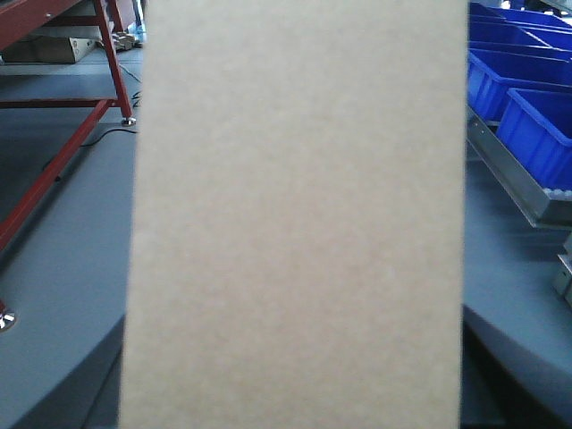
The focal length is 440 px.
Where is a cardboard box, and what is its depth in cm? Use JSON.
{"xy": [299, 214], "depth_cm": 7.1}
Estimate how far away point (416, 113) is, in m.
0.073
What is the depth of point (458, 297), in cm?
7.1
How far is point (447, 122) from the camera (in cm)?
7.2
